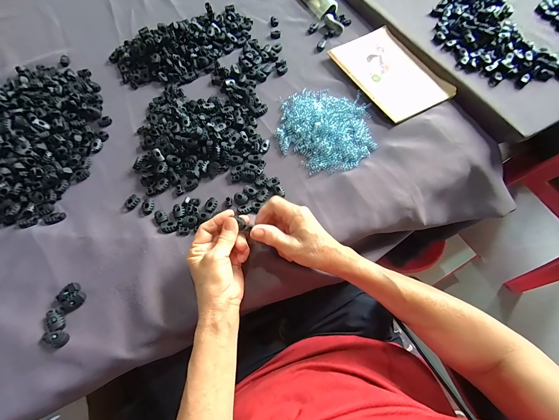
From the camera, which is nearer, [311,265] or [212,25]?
[311,265]

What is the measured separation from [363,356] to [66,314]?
387 millimetres

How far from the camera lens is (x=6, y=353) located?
30.8 cm

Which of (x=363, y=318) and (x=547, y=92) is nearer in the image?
(x=363, y=318)

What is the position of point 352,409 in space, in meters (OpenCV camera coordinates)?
(0.075, 0.204, 0.265)

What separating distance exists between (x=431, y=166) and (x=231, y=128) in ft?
1.09

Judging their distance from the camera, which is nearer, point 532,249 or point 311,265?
point 311,265

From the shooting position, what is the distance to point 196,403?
25.3cm

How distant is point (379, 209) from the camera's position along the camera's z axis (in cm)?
38.8

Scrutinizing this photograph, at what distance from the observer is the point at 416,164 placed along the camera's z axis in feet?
1.37

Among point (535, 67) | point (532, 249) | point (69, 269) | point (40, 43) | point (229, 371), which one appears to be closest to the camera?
point (229, 371)

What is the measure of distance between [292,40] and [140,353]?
61.3 cm

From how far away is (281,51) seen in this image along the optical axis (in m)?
0.53

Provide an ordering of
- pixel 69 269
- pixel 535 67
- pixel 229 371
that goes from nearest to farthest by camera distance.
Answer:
1. pixel 229 371
2. pixel 69 269
3. pixel 535 67

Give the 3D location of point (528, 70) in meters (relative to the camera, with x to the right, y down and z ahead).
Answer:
(0.442, -0.248, 0.459)

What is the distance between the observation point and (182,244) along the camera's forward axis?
1.190 feet

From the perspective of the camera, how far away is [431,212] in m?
0.44

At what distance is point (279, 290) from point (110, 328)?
0.708 feet

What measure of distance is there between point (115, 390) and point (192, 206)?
0.50m

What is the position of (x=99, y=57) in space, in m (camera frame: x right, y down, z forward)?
(-0.374, -0.317, 0.537)

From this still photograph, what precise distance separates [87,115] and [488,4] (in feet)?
2.67

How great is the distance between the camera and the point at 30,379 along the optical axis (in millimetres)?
299

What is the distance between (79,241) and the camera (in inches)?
14.33
